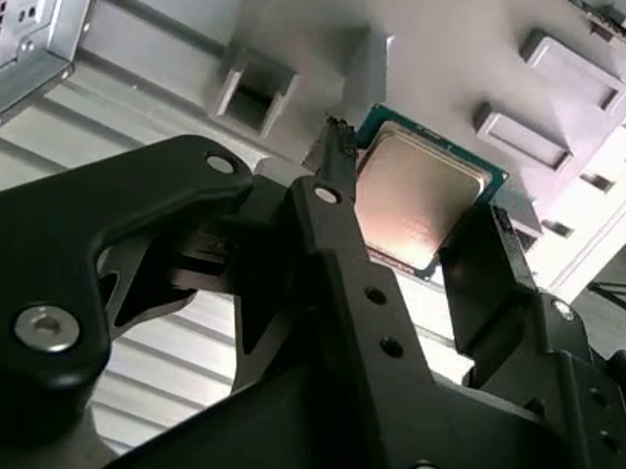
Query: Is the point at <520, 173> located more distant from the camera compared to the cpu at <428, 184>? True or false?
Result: True
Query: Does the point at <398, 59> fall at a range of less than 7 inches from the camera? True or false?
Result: False
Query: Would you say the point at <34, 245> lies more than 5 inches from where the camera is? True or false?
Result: False
